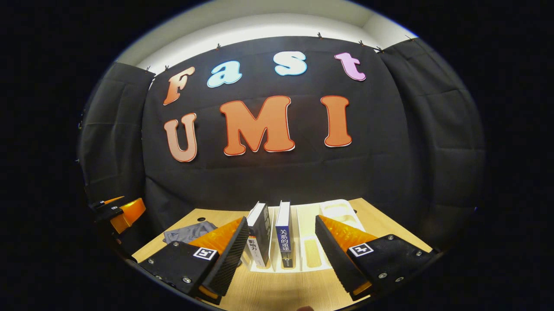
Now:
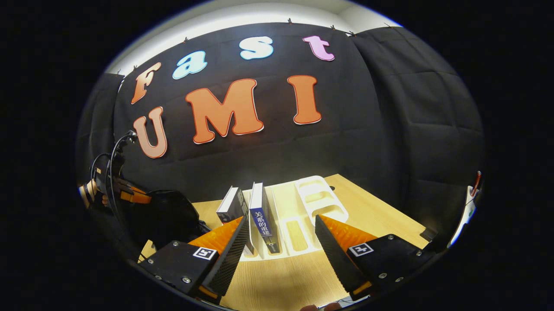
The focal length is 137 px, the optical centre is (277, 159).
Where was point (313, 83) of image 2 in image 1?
[345, 104]
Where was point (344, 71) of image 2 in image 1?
[374, 92]
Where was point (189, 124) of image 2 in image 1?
[221, 135]
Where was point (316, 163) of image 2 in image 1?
[342, 186]
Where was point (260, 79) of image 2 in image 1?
[294, 97]
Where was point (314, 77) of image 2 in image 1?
[346, 98]
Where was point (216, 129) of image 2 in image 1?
[247, 143]
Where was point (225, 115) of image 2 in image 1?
[258, 130]
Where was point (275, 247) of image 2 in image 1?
[290, 262]
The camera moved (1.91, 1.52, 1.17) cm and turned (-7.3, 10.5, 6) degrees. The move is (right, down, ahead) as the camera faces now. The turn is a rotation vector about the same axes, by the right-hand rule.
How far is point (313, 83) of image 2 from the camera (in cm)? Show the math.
Same point in image 1: (345, 104)
Lens distortion: too large to triangulate
Estimated depth ~ 57.5 cm
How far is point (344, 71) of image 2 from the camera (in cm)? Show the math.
Same point in image 1: (374, 92)
Lens distortion: too large to triangulate
Estimated depth ~ 56.8 cm
